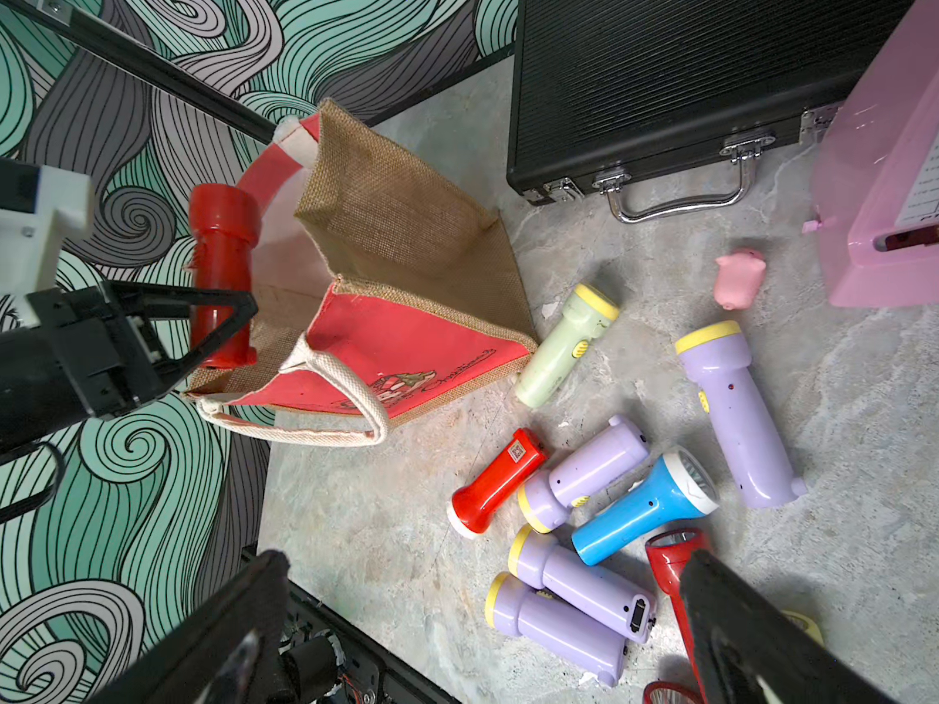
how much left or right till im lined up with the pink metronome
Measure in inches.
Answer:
Right by 7.7 inches.
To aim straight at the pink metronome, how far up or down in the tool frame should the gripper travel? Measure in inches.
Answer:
Up by 3.2 inches.
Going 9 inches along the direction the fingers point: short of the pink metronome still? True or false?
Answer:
False.
